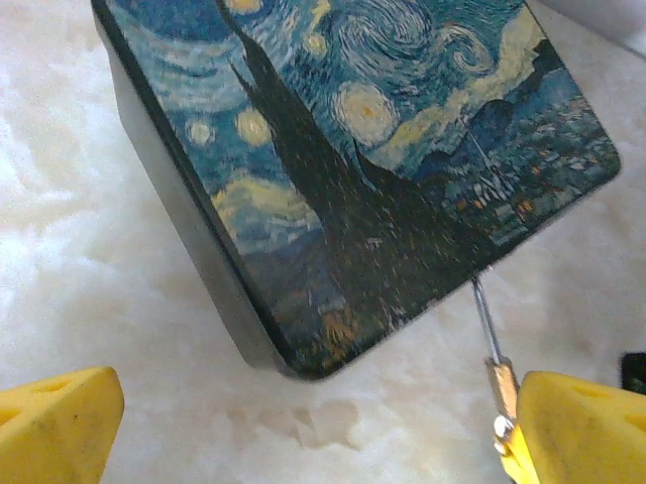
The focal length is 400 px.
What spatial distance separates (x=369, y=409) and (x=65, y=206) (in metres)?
0.20

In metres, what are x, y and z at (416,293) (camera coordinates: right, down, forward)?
(0.042, 0.020, 0.166)

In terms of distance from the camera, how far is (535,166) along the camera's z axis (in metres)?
0.21

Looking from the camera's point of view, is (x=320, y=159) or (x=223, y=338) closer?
(x=320, y=159)

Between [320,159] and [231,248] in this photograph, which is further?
[320,159]

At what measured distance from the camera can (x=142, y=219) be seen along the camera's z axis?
0.716ft

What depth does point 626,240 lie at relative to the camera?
356 millimetres

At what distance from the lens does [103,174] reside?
21.7cm

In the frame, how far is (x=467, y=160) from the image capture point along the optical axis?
19.5 centimetres

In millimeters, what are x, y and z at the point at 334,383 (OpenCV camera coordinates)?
(11, 81, 232)

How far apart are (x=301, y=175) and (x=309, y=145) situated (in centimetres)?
1.5

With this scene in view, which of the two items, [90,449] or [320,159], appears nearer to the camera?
[90,449]

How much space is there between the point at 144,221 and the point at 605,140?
10.81 inches

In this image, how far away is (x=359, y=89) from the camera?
18.3cm

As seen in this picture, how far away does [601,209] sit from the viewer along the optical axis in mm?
355

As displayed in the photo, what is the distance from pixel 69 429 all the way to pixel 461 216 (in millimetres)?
166

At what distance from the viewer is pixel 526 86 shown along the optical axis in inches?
8.86

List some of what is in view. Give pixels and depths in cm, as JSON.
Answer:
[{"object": "box", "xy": [353, 171], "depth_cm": 17.1}, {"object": "padlock", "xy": [502, 383], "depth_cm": 19.9}]
